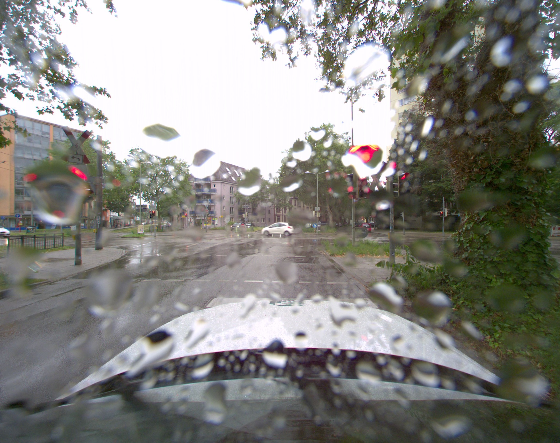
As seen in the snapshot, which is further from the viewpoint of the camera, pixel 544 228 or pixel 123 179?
pixel 123 179

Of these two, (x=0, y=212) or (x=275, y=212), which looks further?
(x=275, y=212)

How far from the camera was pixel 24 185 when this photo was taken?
1676 inches

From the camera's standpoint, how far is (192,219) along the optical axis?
5367 centimetres

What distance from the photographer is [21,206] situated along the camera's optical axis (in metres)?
42.2

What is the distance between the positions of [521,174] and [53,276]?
118 feet

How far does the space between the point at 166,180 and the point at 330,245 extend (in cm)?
3295

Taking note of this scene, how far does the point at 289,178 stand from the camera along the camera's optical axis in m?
33.6

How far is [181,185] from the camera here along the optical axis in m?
36.4

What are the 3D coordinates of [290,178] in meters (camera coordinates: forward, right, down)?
(33.78, 1.06, -6.58)

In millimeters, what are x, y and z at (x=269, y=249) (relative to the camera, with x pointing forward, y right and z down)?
(11191, -775, 1520)

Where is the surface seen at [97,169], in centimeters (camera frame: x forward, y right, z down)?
(805, -715, -192)

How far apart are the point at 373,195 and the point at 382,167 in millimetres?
977

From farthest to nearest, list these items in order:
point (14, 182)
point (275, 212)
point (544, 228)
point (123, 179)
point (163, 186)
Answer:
1. point (275, 212)
2. point (14, 182)
3. point (163, 186)
4. point (123, 179)
5. point (544, 228)

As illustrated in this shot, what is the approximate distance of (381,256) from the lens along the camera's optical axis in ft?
29.5

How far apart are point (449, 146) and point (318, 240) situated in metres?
24.5

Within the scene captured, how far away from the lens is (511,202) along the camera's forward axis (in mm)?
26680

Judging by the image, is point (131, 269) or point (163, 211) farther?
point (163, 211)

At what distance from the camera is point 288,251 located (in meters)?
10.5

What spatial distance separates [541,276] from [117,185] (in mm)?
41778

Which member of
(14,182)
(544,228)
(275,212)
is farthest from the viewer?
(275,212)

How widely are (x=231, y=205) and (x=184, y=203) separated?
18872 millimetres

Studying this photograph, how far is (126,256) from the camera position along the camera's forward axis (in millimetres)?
9884
